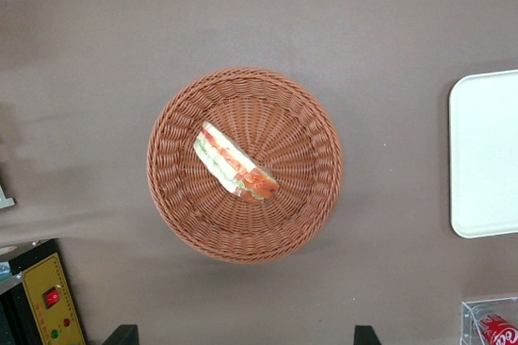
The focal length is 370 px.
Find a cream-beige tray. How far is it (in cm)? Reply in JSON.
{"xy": [515, 148], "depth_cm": 59.7}
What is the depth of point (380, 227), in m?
0.630
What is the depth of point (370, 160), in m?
0.604
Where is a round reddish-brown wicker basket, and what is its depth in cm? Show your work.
Pixel: (298, 200)
Edges: (244, 68), (244, 262)
Size in the image = 262 − 68 = 194 px
Physical size ≈ 29.0 cm
Depth = focal length × physical size / size in the image = 370 × 29.0 / 194 = 55.3 cm
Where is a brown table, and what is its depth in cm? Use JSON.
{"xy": [86, 96], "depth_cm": 57.8}
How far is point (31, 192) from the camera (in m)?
0.613
